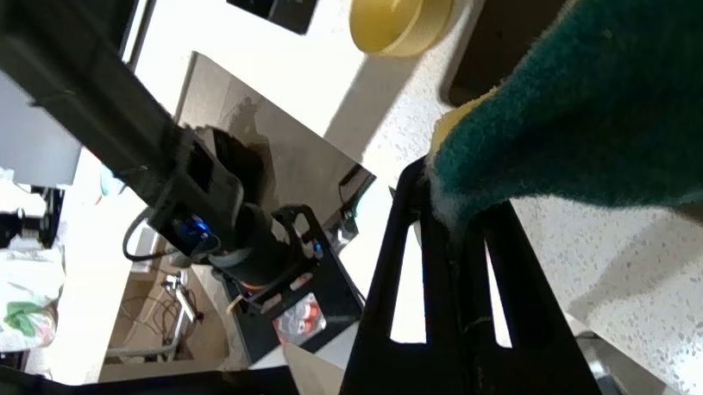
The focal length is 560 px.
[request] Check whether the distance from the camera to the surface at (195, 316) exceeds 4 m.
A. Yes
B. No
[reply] B
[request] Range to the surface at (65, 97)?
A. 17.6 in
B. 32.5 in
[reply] A
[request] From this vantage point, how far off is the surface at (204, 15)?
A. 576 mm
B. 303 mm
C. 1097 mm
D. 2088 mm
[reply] C
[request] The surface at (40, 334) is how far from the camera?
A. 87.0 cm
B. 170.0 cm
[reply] B
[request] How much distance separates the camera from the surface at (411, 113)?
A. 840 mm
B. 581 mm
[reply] B
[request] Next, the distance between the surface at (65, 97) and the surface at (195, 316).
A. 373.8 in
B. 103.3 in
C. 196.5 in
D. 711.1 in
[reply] B
